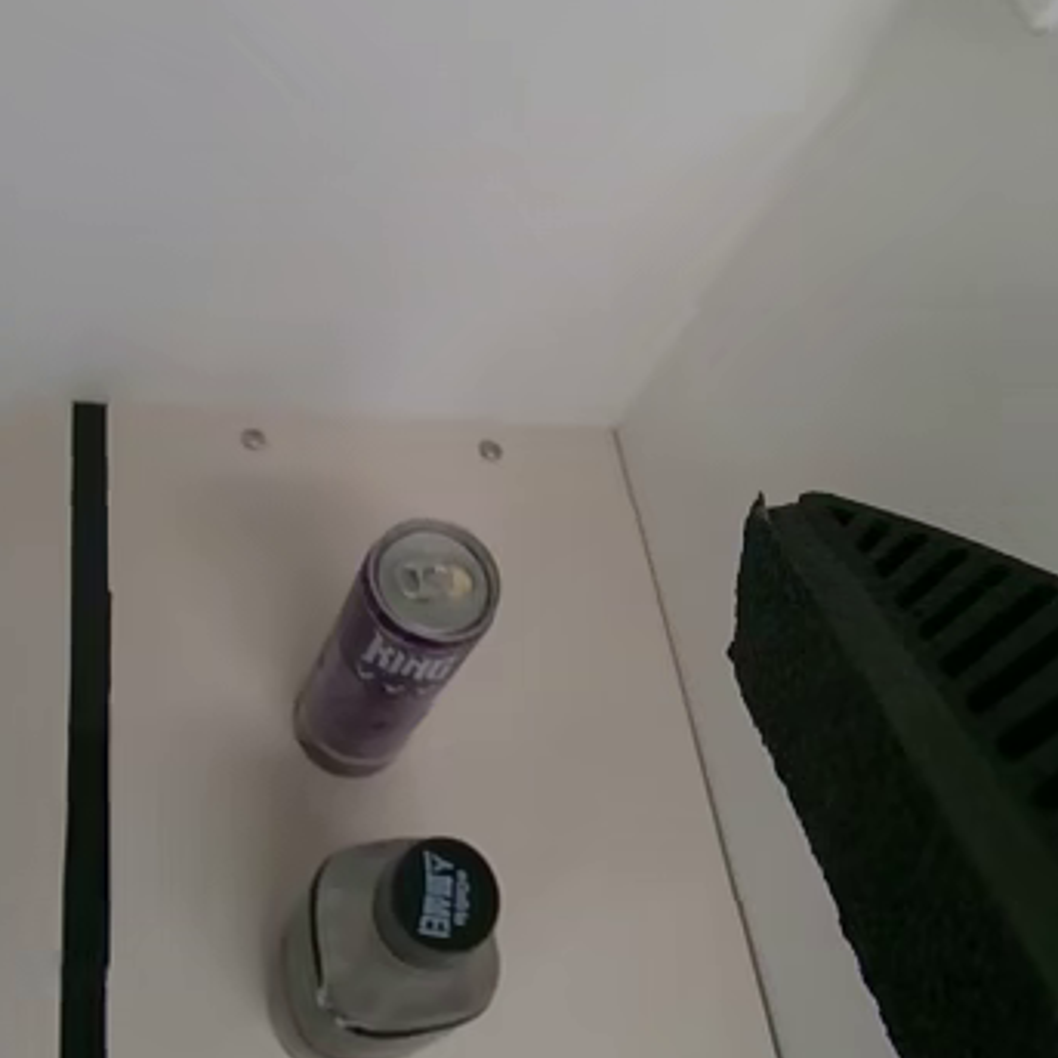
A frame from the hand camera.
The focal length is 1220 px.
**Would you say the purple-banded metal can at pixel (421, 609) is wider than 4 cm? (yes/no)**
yes

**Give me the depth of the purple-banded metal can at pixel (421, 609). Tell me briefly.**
Estimated at 47.0 cm.

